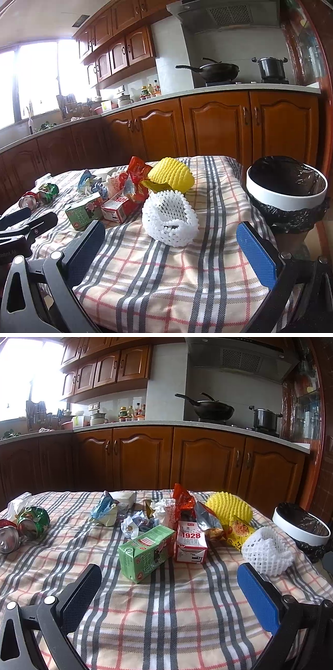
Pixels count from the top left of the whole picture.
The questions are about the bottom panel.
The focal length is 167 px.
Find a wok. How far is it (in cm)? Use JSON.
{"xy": [210, 409], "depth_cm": 97.6}
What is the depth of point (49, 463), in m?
1.00
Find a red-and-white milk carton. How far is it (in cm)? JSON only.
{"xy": [190, 544], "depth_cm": 23.2}
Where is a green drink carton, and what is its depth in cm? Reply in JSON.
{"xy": [145, 555], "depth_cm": 19.5}
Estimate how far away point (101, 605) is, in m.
0.16
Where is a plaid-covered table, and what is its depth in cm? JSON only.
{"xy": [167, 623], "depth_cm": 14.6}
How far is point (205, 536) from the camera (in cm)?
25.2
